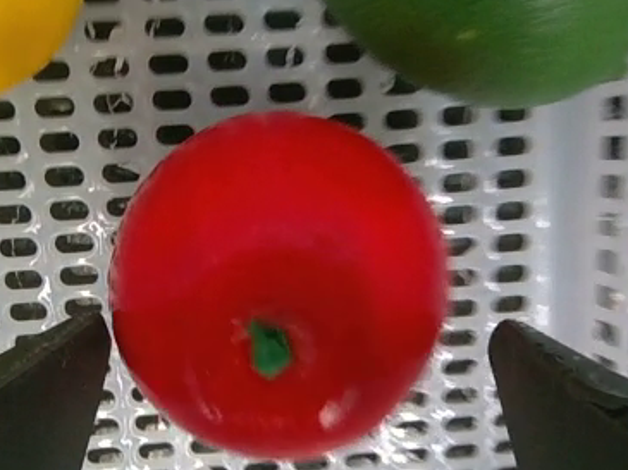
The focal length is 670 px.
Any idea how wide the red fruit at (x=281, y=269) is?
=> 6.8 centimetres
